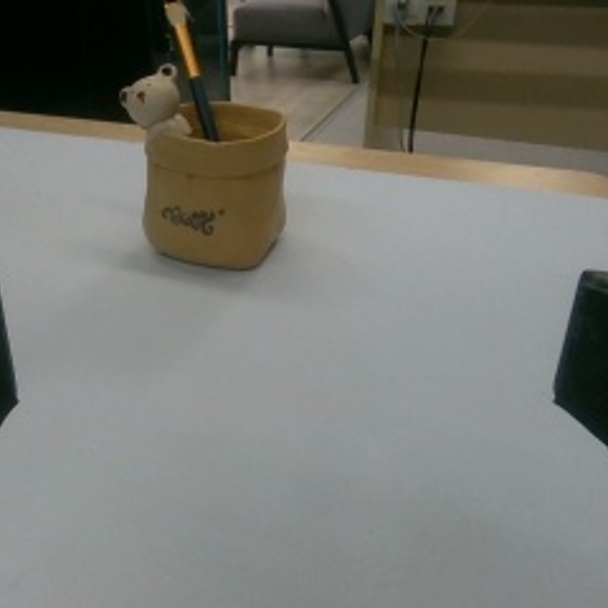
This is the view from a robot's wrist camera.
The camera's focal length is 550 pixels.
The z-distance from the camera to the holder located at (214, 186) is 28.9 centimeters.
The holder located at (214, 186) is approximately 7.5 centimeters in width.
